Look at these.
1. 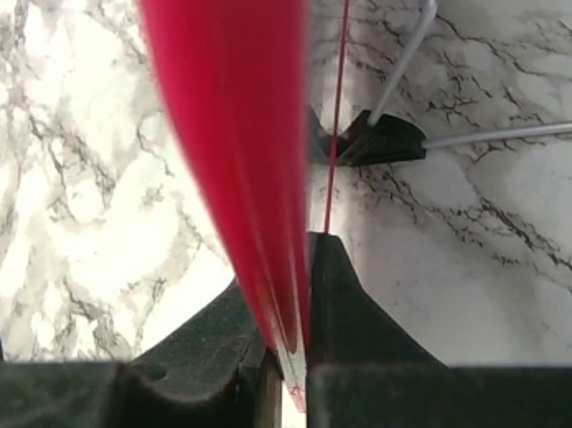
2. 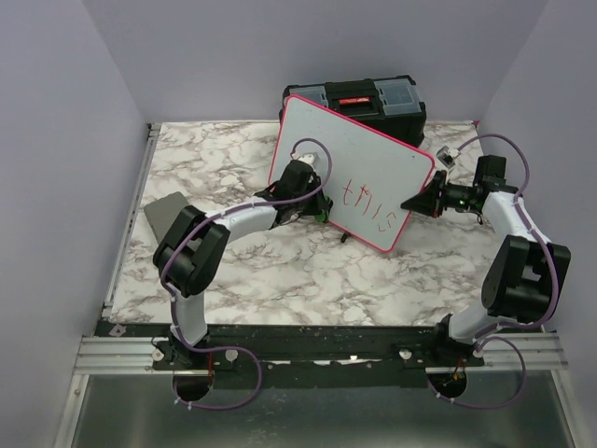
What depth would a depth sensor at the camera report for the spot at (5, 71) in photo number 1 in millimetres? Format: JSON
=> {"result_mm": 546}
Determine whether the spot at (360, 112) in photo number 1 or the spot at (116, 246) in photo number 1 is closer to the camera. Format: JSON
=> {"result": "spot at (360, 112) in photo number 1"}
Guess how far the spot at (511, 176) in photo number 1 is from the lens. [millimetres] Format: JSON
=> {"result_mm": 297}
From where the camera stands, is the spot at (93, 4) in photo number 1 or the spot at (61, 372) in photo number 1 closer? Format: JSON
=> {"result": "spot at (61, 372) in photo number 1"}
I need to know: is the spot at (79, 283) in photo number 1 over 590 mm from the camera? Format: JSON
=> {"result": false}
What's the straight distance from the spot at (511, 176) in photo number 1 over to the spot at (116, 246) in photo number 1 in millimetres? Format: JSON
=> {"result_mm": 245}
